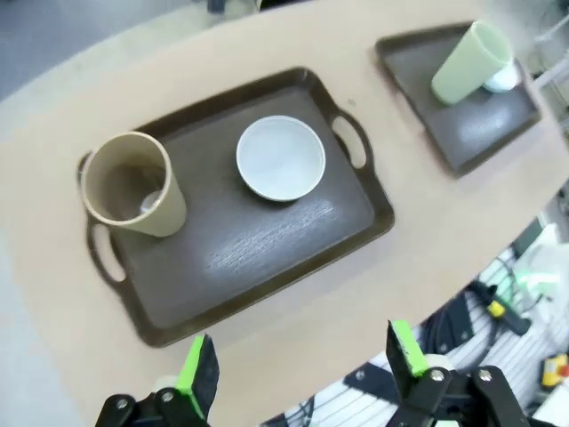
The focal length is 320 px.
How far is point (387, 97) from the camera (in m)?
0.506
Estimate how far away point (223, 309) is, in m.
0.401
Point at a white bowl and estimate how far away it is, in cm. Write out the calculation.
Position in the image: (279, 158)
Edge pixels: (236, 158), (325, 158)
Apparent size = 325 - 236 = 89 px
Physical size ≈ 11.6 cm
Distance = focal length × physical size / apparent size = 320 × 11.6 / 89 = 41.7 cm
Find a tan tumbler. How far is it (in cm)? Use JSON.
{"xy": [132, 181], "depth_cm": 36.8}
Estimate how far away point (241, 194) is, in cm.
43.7
